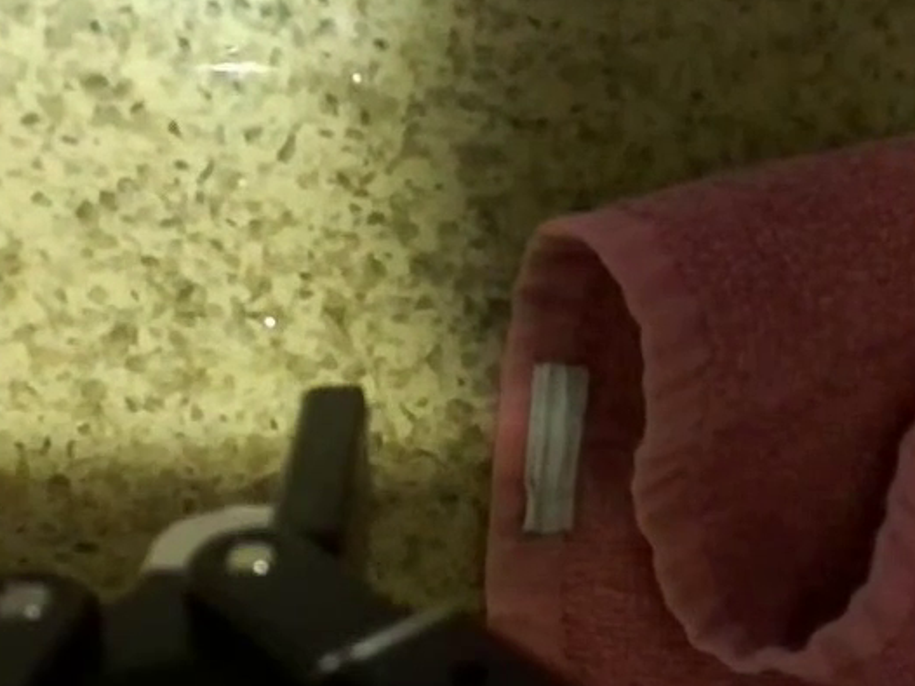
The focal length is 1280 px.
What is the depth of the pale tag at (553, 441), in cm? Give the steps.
Actual span ≈ 3.0 cm
Endpoints: (545, 536), (561, 362)
Span in pixels = sqrt((561 - 545)^2 + (536 - 362)^2) = 175 px
Depth = focal length * actual span / span in pixels = 1280 * 3.0 / 175 = 21.9 cm
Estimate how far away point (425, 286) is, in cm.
21.2
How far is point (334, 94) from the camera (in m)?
0.206
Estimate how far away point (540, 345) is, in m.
0.214
